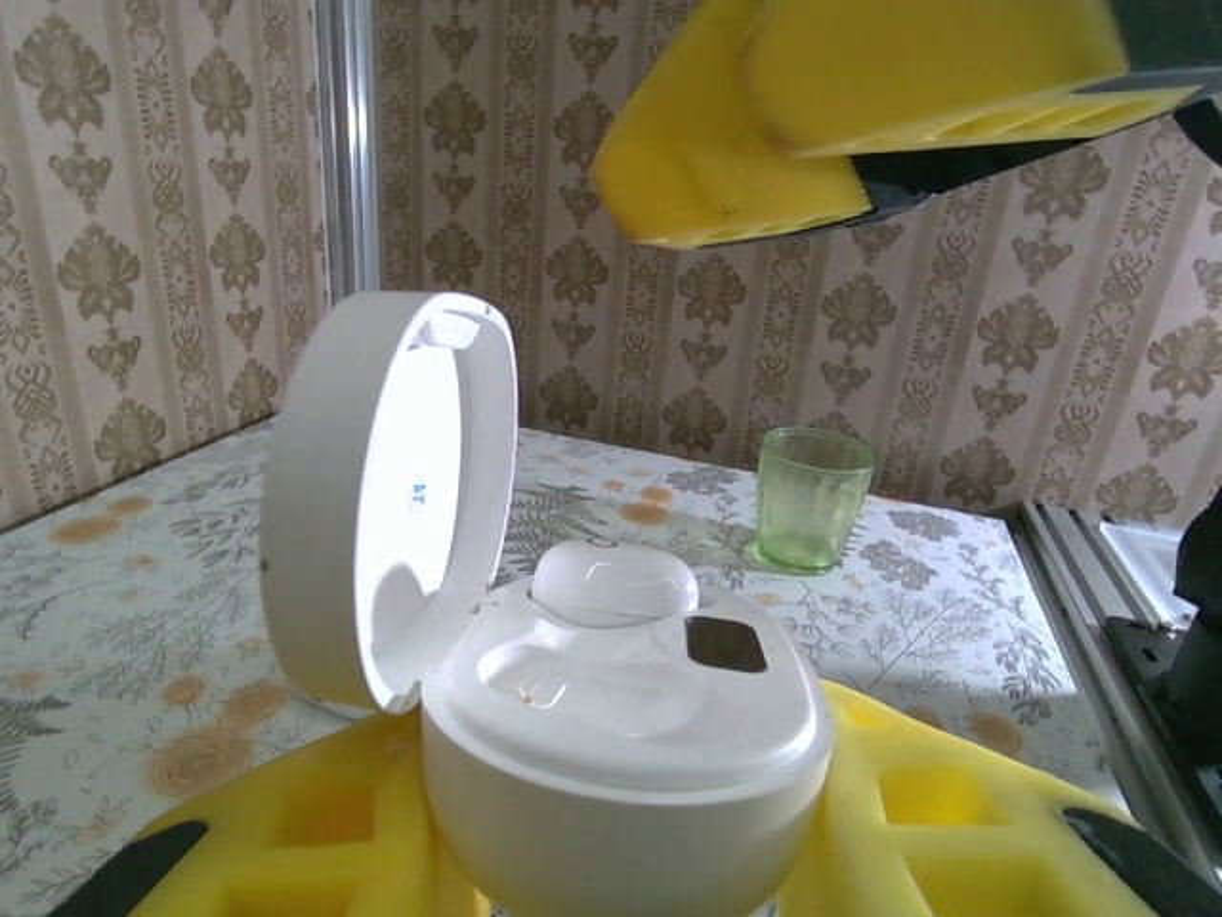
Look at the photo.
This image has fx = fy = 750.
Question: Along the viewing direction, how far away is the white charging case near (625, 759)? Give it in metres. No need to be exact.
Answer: around 0.06 metres

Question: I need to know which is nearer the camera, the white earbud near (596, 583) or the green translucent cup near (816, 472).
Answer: the white earbud

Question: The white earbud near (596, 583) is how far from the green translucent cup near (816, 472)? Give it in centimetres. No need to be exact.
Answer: around 44 centimetres

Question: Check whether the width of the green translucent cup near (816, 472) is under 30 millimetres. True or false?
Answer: false

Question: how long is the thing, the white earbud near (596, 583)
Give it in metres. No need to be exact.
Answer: around 0.02 metres

